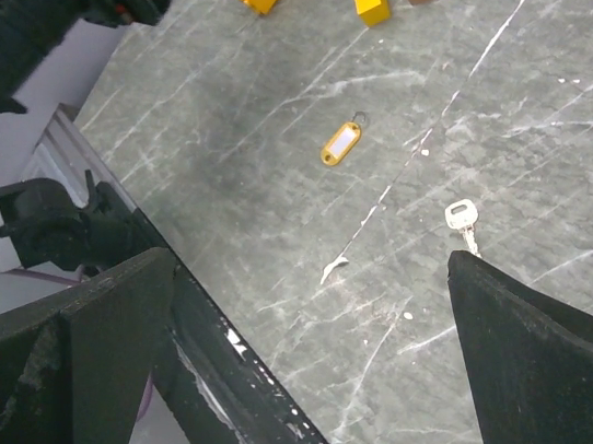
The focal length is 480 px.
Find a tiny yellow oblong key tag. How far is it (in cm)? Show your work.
Location: (341, 142)
Edge pixels: (324, 163), (357, 124)
Size in pixels = √((357 − 324)² + (163 − 124)²) = 51 px
Physical size ≈ 5.1 cm
Depth = focal length × physical size ÷ size in pixels = 480 × 5.1 ÷ 51 = 48.0 cm
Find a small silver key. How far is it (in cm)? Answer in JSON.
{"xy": [461, 210], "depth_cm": 39.6}
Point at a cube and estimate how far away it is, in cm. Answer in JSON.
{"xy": [373, 11], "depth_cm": 45.7}
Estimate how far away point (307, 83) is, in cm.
50.7
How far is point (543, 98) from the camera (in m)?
0.381
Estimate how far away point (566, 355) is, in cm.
7.6
